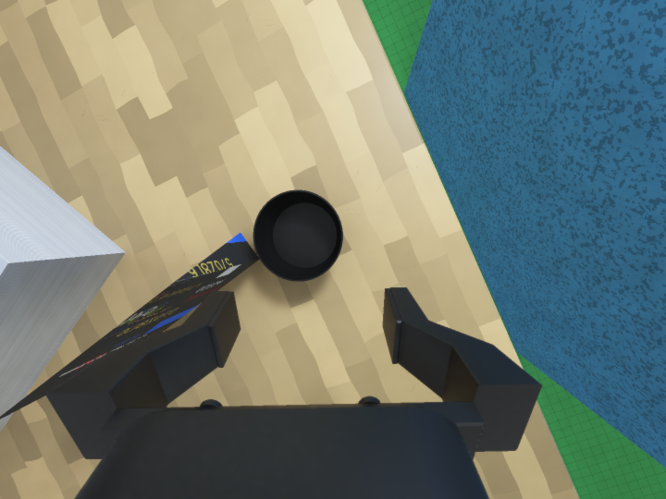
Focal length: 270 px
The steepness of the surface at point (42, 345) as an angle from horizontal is 90°.
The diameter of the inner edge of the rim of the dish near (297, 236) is 6.0cm.
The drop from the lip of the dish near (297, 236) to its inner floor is 2.3cm.
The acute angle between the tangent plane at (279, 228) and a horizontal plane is 1°.
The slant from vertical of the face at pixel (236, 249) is 0°.
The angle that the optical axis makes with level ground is 83°.
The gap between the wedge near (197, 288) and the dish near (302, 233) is 1.0cm.
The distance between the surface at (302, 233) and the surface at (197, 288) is 8.1cm.
